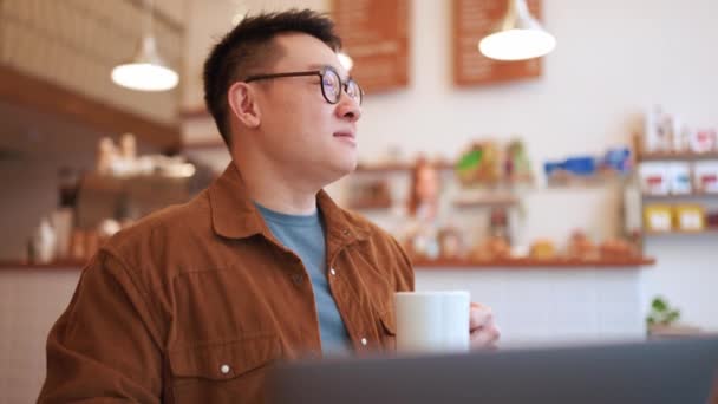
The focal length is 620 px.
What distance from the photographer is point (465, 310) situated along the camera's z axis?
34.3 inches

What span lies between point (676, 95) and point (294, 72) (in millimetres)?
4254

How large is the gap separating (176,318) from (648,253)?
4.31m

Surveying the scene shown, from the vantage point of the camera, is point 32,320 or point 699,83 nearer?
point 32,320

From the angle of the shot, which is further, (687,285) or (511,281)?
(687,285)

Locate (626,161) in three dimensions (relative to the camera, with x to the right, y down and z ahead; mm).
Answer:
(1998, -304, 4617)

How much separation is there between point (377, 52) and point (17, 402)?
372 centimetres

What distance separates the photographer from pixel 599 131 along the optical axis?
4820mm

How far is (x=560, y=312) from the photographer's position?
265 centimetres

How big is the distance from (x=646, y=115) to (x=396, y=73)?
1983 mm

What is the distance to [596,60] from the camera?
193 inches

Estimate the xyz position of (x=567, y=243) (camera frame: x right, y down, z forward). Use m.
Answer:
(1.59, 0.32, 4.72)

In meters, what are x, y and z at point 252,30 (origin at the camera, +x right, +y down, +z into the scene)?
(-0.26, -0.42, 1.50)

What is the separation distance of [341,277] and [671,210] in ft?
13.0

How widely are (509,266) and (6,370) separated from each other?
231cm

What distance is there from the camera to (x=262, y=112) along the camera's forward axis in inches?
55.2

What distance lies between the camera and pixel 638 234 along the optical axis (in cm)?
451

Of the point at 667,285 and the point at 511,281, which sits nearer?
the point at 511,281

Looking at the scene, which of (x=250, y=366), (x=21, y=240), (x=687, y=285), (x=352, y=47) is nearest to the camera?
(x=250, y=366)

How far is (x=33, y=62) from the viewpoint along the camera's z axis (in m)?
4.92

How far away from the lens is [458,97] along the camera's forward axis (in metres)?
5.14

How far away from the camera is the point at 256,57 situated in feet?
4.78

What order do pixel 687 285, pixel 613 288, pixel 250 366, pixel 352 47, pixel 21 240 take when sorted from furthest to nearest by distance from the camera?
pixel 21 240 → pixel 352 47 → pixel 687 285 → pixel 613 288 → pixel 250 366
